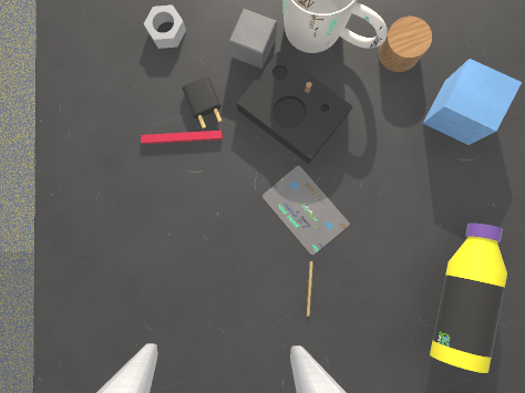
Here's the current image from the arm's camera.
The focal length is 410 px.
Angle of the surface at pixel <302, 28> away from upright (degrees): 2
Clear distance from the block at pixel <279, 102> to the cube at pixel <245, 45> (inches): 0.3
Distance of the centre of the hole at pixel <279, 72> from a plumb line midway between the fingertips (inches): 8.5
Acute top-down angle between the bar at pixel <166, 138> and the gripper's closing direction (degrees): 3
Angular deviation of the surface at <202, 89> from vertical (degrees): 89
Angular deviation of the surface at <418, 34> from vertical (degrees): 90
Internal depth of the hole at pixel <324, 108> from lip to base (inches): 0.2
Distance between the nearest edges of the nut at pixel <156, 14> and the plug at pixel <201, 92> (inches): 2.1
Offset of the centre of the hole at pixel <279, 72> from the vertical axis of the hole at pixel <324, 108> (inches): 2.4
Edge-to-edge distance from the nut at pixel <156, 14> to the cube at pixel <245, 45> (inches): 2.4
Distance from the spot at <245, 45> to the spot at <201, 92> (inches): 2.7
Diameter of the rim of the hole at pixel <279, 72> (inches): 0.6
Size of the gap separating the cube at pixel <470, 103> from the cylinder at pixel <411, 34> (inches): 1.4
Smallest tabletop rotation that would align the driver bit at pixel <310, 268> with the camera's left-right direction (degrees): 86
